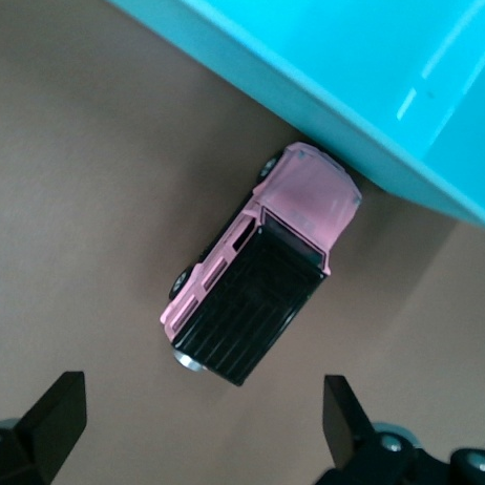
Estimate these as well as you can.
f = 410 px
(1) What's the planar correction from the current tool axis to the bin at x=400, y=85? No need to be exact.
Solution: Move the gripper 4 in right and 5 in up.
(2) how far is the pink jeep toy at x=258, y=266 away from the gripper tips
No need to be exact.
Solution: I estimate 2 in.
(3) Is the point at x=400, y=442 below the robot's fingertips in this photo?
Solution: Yes.
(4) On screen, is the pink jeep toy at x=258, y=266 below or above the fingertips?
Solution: In the picture, the pink jeep toy at x=258, y=266 is above the fingertips.
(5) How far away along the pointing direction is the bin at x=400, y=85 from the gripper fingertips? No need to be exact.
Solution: Still 3 in.
